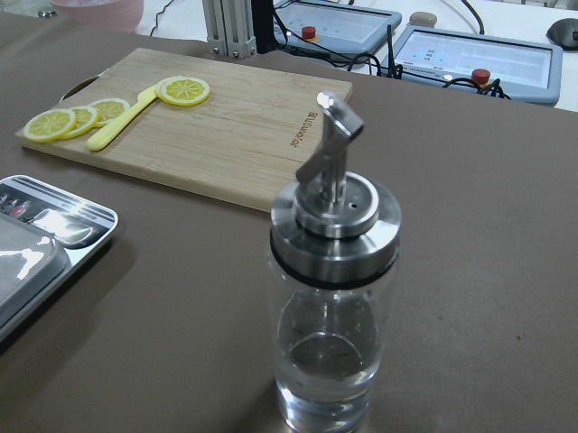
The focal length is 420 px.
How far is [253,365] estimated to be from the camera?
29.0 centimetres

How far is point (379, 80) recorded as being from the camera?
0.567 meters

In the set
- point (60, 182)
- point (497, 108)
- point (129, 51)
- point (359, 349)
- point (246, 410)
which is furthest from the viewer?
point (129, 51)

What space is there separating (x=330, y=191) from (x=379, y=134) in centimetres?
34.8

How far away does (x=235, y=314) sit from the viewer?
0.319 metres

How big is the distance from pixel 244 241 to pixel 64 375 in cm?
16.7

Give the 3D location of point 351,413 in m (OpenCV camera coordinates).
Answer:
(0.035, 0.112, 0.236)

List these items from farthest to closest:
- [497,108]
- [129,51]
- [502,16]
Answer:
[502,16]
[129,51]
[497,108]

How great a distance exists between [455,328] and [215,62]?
0.462m

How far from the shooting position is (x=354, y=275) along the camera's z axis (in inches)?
6.03

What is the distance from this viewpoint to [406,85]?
0.557 m

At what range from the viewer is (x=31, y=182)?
15.81 inches

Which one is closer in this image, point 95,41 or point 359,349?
point 359,349

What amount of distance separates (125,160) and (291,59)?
0.298 m

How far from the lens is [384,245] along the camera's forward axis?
0.503 feet

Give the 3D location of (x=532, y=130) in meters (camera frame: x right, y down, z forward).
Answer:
(0.279, -0.098, 0.480)

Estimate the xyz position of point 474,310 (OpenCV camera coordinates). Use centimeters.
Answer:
(14.0, 7.3, 31.7)

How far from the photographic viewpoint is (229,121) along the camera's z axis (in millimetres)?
478

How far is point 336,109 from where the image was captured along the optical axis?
0.136 meters

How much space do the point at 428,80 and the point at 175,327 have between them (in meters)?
0.589

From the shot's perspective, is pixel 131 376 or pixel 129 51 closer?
pixel 131 376

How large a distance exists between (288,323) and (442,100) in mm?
441

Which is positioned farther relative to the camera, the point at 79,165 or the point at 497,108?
the point at 497,108
